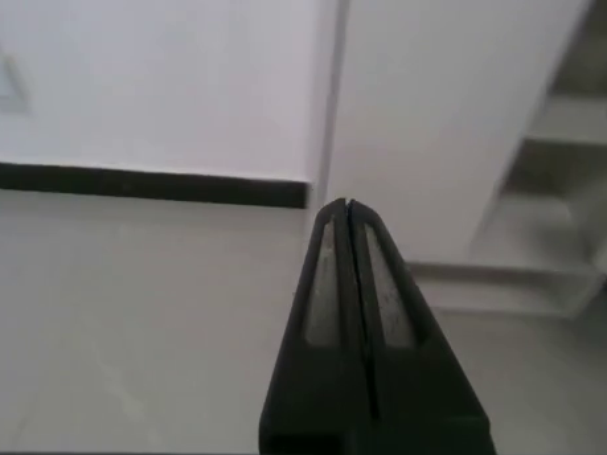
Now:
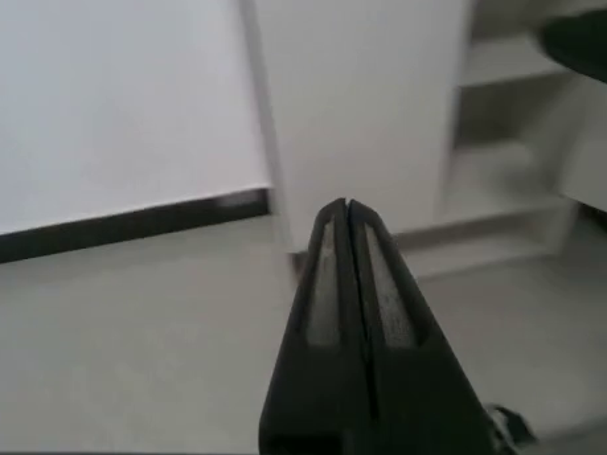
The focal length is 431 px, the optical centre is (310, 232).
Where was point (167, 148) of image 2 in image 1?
[222, 123]
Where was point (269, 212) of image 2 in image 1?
[304, 207]
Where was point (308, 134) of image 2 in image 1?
[368, 151]
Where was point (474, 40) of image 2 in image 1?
[553, 92]
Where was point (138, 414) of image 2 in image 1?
[136, 370]
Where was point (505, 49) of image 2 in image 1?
[579, 111]
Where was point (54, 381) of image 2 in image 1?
[65, 318]
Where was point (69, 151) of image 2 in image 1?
[130, 103]
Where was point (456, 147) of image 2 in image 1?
[503, 192]
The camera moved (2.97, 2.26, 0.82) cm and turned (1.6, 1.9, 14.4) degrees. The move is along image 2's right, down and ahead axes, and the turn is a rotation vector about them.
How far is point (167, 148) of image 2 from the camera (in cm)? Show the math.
In image 1: (222, 123)
Lens distortion: small
Corrected for the turn = (222, 123) rotated by (-1.6, -1.9, -14.4) degrees = (185, 162)
Shift in x = 185 - 167 = 18 px
Pixels from centre = 185 - 310 = -125 px
Depth = (focal length * move right - pixels from centre * move ahead) / shift = (431 * 2.97 - (-125) * 0.82) / 18 = (1280.07 - (-102.5)) / 18 = 1382.57 / 18 = 76.8 cm
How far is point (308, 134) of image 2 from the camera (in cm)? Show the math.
In image 1: (368, 151)
Lens distortion: small
Corrected for the turn = (368, 151) rotated by (-1.6, -1.9, -14.4) degrees = (333, 154)
Shift in x = 333 - 308 = 25 px
Pixels from centre = 333 - 310 = 23 px
Depth = (focal length * move right - pixels from centre * move ahead) / shift = (431 * 2.97 - 23 * 0.82) / 25 = (1280.07 - 18.86) / 25 = 1261.21 / 25 = 50.4 cm
